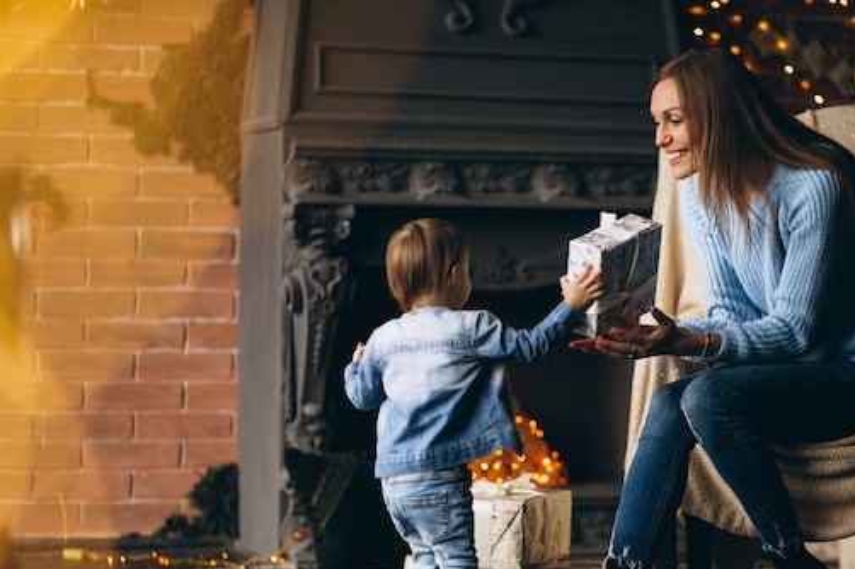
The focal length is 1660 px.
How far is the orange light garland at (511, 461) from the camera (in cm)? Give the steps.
Endpoints: (468, 467), (566, 467)
Actual span ≈ 28.1 cm
Apparent span = 566 − 468 = 98 px
Distance = focal length × actual span / apparent span = 1660 × 28.1 / 98 = 476.0 cm
